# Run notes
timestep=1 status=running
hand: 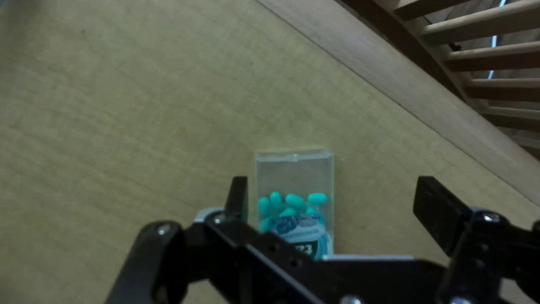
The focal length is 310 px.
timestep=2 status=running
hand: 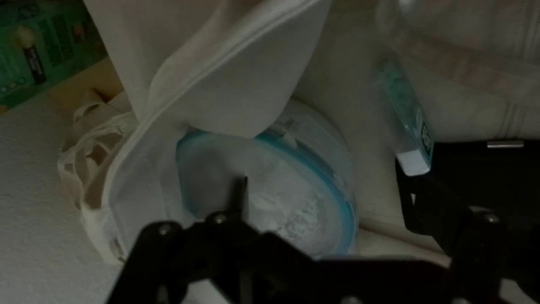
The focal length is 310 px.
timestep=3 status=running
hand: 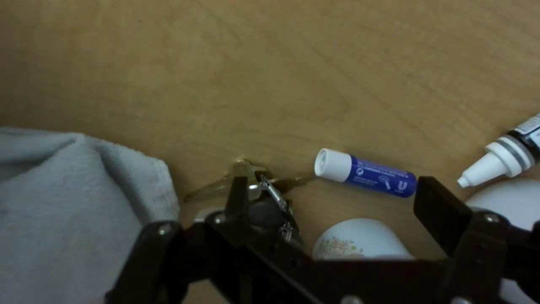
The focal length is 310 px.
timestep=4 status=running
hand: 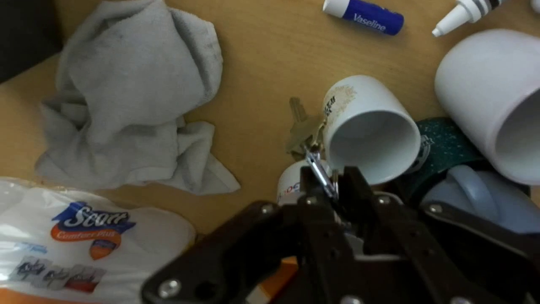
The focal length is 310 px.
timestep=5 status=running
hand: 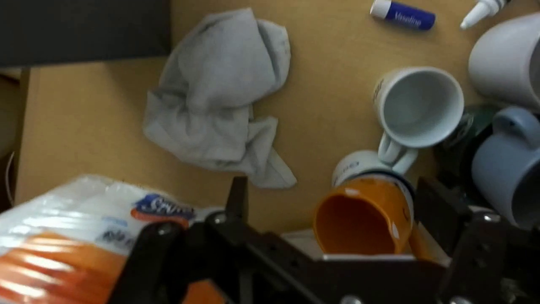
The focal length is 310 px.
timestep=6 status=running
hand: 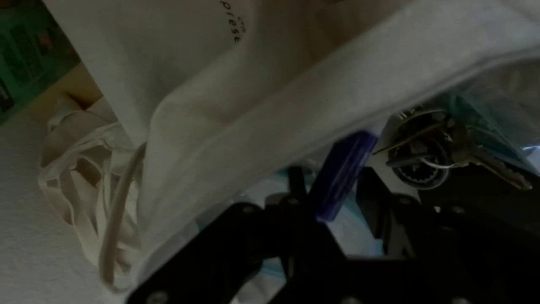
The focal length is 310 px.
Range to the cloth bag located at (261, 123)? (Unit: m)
0.093 meters
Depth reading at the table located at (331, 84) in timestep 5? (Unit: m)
0.392 meters
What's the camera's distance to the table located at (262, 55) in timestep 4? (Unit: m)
0.306 meters
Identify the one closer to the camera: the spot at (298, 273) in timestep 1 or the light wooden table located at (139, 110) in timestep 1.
the spot at (298, 273) in timestep 1
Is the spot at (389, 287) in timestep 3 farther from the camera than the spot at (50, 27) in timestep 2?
no
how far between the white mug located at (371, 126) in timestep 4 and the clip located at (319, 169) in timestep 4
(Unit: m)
0.198 meters
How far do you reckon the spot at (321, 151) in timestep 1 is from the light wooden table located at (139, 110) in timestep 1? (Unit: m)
0.103 meters
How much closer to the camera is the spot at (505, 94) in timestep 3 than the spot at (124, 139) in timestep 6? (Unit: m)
0.088 meters
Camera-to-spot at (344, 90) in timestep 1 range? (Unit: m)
0.172 meters
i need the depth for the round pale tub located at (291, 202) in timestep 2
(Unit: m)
0.244 meters
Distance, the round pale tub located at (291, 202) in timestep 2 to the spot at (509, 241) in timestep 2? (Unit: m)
0.157 meters
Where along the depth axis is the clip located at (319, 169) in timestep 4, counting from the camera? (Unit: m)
0.155 meters
